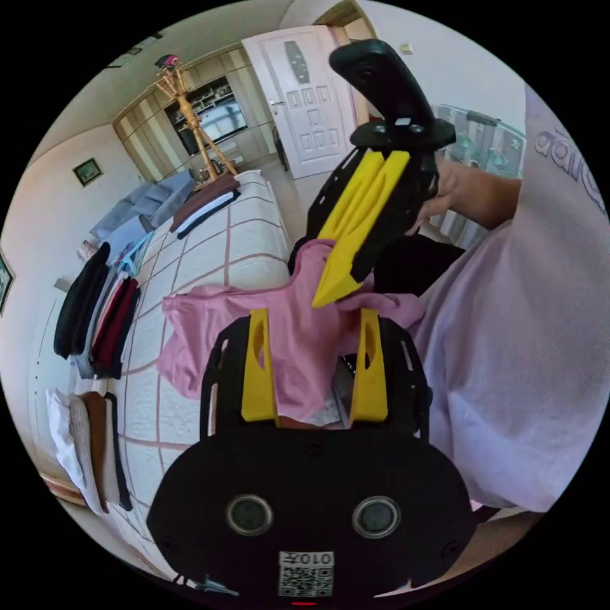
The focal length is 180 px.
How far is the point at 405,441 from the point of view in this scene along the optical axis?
0.148 feet

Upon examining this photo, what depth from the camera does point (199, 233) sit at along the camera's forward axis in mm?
562

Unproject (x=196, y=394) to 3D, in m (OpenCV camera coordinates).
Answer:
(-0.190, 0.141, 0.254)

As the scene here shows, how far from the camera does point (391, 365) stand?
0.255ft

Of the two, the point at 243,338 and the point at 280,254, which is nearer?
the point at 243,338

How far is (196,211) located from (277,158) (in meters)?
3.185

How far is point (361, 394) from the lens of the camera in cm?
6.8

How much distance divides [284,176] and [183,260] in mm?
2345

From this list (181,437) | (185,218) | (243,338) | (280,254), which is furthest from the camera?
(185,218)

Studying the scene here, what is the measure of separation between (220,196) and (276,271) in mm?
508

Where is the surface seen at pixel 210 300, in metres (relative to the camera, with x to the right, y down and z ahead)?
(-0.187, -0.023, 0.316)

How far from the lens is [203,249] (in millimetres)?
484

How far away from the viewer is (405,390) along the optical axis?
0.067m

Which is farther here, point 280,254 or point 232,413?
point 280,254

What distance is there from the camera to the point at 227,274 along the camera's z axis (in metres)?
0.388

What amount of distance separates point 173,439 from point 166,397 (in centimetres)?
8.8

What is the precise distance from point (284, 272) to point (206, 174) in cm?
265.5

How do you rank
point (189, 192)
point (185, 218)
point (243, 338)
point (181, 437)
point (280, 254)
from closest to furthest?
point (243, 338) < point (181, 437) < point (280, 254) < point (185, 218) < point (189, 192)

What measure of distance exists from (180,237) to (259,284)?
0.555 metres

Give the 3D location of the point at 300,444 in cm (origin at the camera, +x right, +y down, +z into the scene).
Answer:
(-0.2, 4.1, 4.7)

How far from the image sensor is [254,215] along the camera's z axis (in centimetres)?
52.5

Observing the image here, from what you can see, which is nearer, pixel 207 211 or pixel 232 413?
pixel 232 413

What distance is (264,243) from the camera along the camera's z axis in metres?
0.433
